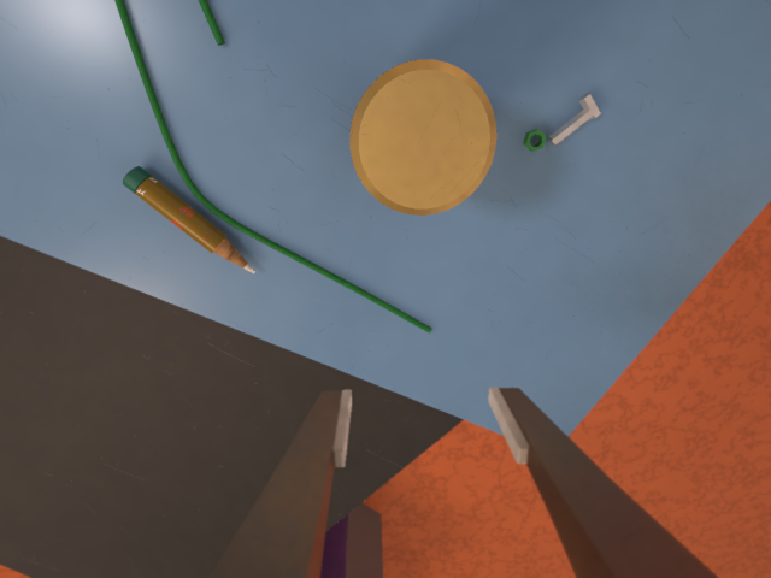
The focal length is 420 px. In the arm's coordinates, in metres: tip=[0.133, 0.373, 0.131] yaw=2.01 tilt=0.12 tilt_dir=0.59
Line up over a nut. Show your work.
Nut: at (540, 140)
Where the gripper would land: (386, 205)
Error right in the picture: about 0.110 m
Error up in the picture: about 0.046 m
Picture right, in the arm's axes = (cos(yaw), sin(yaw)) = (cos(2.01), sin(2.01)) = (-0.425, 0.905)
Picture up, in the arm's axes = (-sin(yaw), cos(yaw)) = (-0.905, -0.425)
Move = error right * picture right + error up * picture up = 0.110 * (-0.425, 0.905) + 0.046 * (-0.905, -0.425) = (-0.088, 0.080) m
Target = tip + move = (0.133, 0.373) + (-0.088, 0.080) = (0.045, 0.453) m
Distance to move = sqrt((-0.088)^2 + 0.080^2) = 0.119 m
Lined up before moving (within 0.02 m)? 0.119 >= 0.02, so no
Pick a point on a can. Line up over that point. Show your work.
Can: at (423, 137)
Where the gripper would land: (386, 205)
Error right in the picture: about 0.012 m
Error up in the picture: about 0.056 m
Picture right, in the arm's axes = (cos(yaw), sin(yaw)) = (cos(2.01), sin(2.01)) = (-0.425, 0.905)
Picture up, in the arm's axes = (-sin(yaw), cos(yaw)) = (-0.905, -0.425)
Move = error right * picture right + error up * picture up = 0.012 * (-0.425, 0.905) + 0.056 * (-0.905, -0.425) = (-0.056, -0.013) m
Target = tip + move = (0.133, 0.373) + (-0.056, -0.013) = (0.077, 0.360) m
Distance to move = sqrt((-0.056)^2 + (-0.013)^2) = 0.057 m
Lined up before moving (within 0.02 m)? 0.057 >= 0.02, so no
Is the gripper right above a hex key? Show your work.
Hex key: at (577, 119)
Where the gripper would land: (386, 205)
Error right in the picture: about 0.132 m
Error up in the picture: about 0.060 m
Picture right, in the arm's axes = (cos(yaw), sin(yaw)) = (cos(2.01), sin(2.01)) = (-0.425, 0.905)
Picture up, in the arm's axes = (-sin(yaw), cos(yaw)) = (-0.905, -0.425)
Move = error right * picture right + error up * picture up = 0.132 * (-0.425, 0.905) + 0.060 * (-0.905, -0.425) = (-0.110, 0.094) m
Target = tip + move = (0.133, 0.373) + (-0.110, 0.094) = (0.023, 0.467) m
Distance to move = sqrt((-0.110)^2 + 0.094^2) = 0.145 m
Lined up (within 0.02 m)? 0.145 >= 0.02, so no
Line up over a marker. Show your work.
Marker: at (182, 216)
Where the gripper would land: (386, 205)
Error right in the picture: about -0.146 m
Error up in the picture: about -0.002 m
Picture right, in the arm's axes = (cos(yaw), sin(yaw)) = (cos(2.01), sin(2.01)) = (-0.425, 0.905)
Picture up, in the arm's axes = (-sin(yaw), cos(yaw)) = (-0.905, -0.425)
Move = error right * picture right + error up * picture up = -0.146 * (-0.425, 0.905) + (-0.002) * (-0.905, -0.425) = (0.064, -0.131) m
Target = tip + move = (0.133, 0.373) + (0.064, -0.131) = (0.197, 0.242) m
Distance to move = sqrt(0.064^2 + (-0.131)^2) = 0.146 m
Lined up before moving (within 0.02 m)? 0.146 >= 0.02, so no
